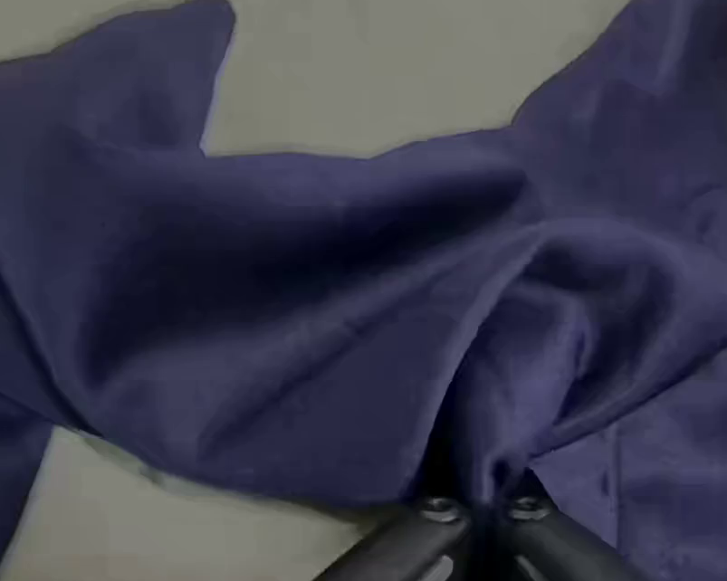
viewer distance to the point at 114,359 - 14 centimeters.
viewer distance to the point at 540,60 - 21 centimeters.
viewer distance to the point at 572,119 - 19 centimeters.
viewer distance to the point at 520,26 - 22 centimeters.
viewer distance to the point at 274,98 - 18 centimeters.
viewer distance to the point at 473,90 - 19 centimeters.
